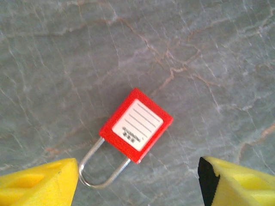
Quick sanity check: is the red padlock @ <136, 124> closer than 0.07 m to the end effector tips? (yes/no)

Yes

